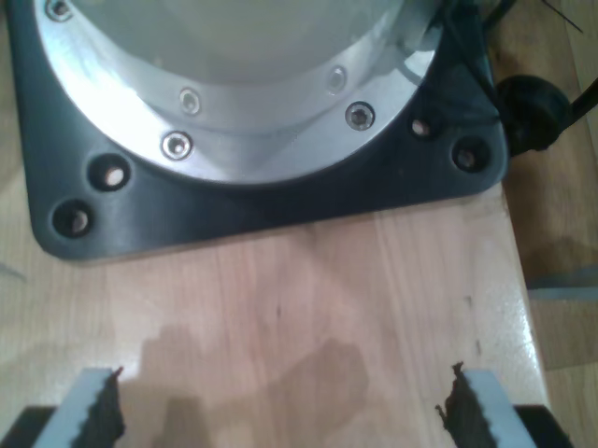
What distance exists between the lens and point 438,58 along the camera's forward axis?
0.601ft

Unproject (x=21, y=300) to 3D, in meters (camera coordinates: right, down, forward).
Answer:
(-0.084, 0.022, 0.174)

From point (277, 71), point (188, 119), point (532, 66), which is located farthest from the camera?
point (532, 66)

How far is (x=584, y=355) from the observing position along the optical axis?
36.37 inches

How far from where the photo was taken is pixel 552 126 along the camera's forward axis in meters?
0.180

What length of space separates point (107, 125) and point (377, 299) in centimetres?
9.6

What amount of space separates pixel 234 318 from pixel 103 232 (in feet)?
0.156

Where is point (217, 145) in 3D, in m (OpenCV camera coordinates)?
(-0.024, -0.024, 0.166)

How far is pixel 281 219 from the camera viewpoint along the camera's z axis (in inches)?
6.91

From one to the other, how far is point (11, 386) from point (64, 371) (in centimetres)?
1.6

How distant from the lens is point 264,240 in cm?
17.9

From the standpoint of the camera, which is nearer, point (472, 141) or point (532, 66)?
point (472, 141)

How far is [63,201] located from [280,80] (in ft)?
0.256

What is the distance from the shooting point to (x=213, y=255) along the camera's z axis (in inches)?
7.00

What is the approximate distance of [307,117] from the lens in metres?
0.165

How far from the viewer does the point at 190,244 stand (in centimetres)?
17.4

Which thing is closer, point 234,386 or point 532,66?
point 234,386
